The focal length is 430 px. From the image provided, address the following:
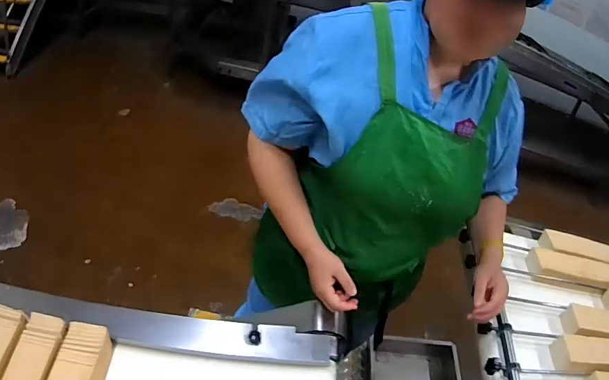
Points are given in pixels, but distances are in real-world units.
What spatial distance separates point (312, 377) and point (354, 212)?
30.3 centimetres

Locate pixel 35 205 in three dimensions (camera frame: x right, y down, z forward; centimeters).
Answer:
(-158.9, 10.4, 218.2)

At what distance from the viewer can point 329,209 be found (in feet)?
2.590

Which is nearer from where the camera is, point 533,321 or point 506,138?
point 506,138

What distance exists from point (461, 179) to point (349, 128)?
0.745ft

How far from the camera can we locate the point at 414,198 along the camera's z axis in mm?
705

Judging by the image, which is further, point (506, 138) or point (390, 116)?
point (506, 138)

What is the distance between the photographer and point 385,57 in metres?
0.654

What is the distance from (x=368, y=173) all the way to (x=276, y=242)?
12.34 inches

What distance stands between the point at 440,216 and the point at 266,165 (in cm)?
32.7

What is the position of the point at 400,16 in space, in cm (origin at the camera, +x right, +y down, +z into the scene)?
(16.4, -28.5, 65.9)

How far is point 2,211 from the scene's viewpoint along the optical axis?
187.5cm

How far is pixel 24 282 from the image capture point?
5.612 ft

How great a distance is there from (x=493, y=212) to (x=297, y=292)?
0.453 metres

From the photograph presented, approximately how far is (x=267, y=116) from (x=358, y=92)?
0.604ft

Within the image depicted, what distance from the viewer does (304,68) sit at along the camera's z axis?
658mm

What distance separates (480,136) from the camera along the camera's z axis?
28.04 inches

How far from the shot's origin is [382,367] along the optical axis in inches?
70.51

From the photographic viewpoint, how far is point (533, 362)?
779mm

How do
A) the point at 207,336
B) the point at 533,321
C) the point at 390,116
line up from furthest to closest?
the point at 533,321 > the point at 207,336 > the point at 390,116

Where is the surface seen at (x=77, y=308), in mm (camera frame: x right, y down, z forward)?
(-449, 241, 747)

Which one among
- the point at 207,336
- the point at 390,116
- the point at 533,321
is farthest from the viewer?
the point at 533,321
